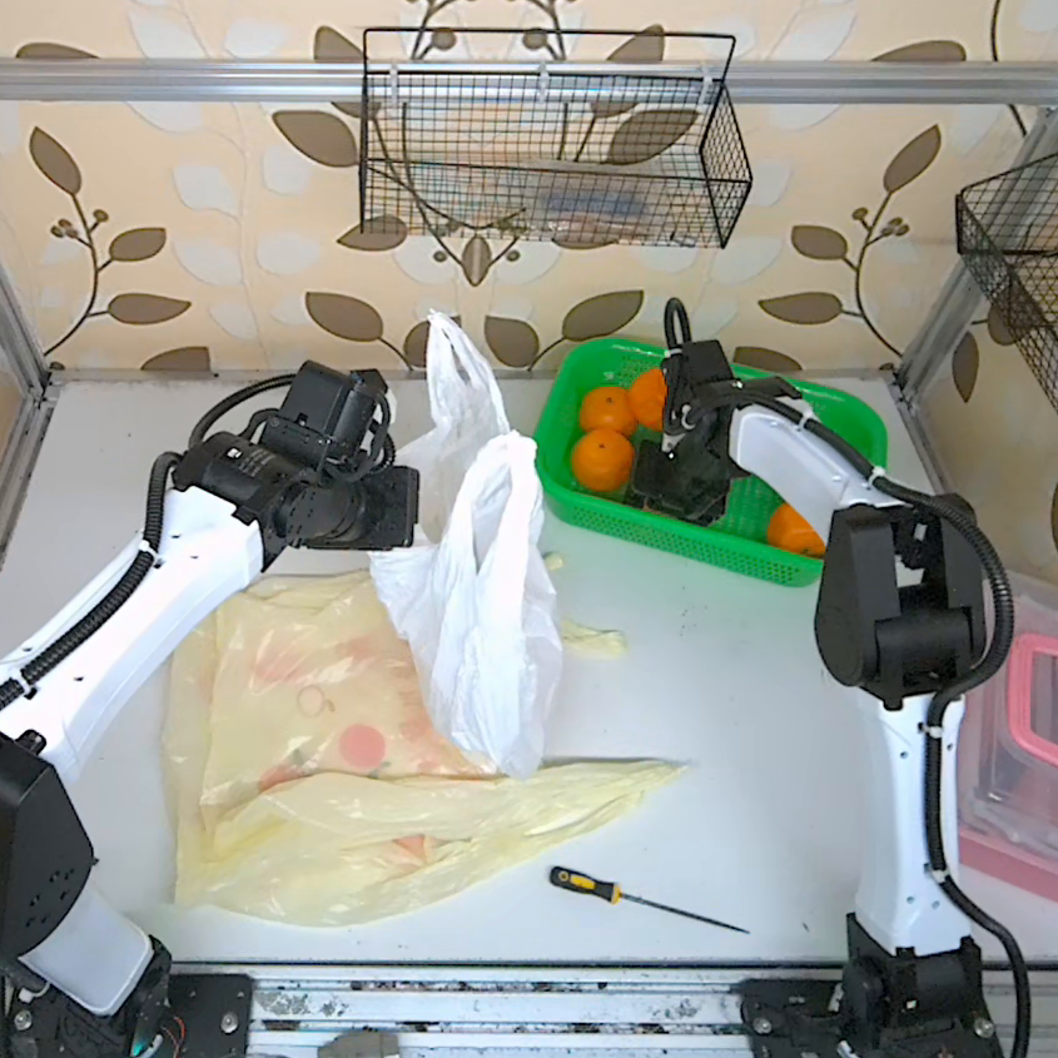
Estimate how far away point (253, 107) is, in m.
0.971
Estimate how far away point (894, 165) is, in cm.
102.0
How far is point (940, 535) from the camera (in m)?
0.617
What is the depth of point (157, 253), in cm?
111.6
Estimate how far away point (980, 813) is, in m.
0.770
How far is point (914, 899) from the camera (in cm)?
64.4
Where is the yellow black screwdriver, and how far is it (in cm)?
(569, 877), 82.2 cm
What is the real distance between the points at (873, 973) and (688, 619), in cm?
39.2
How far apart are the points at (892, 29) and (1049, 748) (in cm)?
68.6
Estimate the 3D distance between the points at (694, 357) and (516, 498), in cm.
33.9
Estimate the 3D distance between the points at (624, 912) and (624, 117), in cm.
77.5
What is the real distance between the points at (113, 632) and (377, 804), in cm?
41.2
